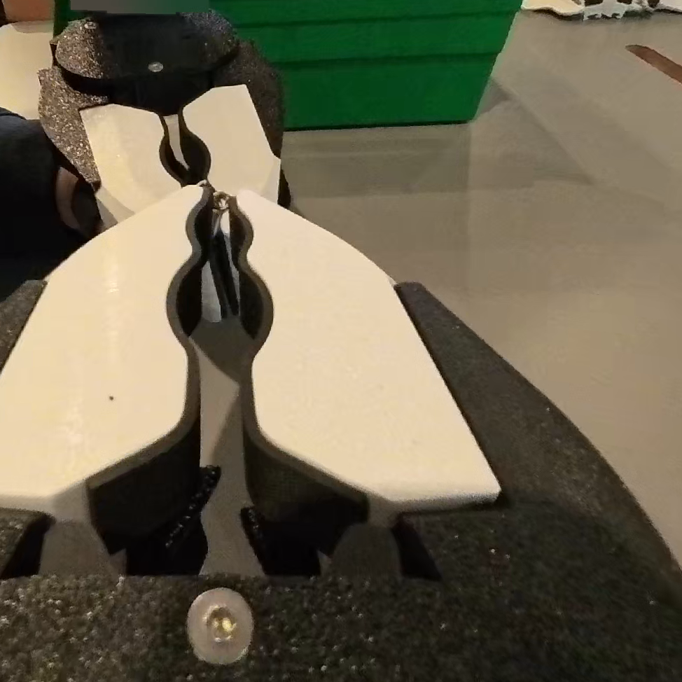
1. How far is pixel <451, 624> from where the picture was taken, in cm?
5.7 cm
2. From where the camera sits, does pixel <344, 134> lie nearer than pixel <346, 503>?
No
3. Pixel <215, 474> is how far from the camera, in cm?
21.0 cm
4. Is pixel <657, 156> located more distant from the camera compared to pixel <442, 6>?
Yes
